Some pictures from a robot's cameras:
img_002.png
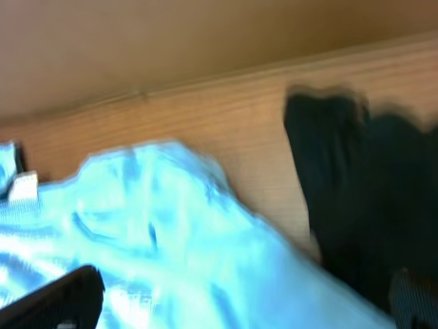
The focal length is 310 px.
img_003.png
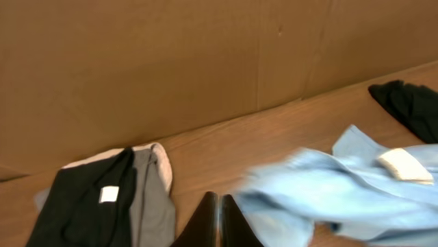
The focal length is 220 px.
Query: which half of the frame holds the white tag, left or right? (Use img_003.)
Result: Right.
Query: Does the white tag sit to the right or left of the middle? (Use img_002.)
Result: Left.
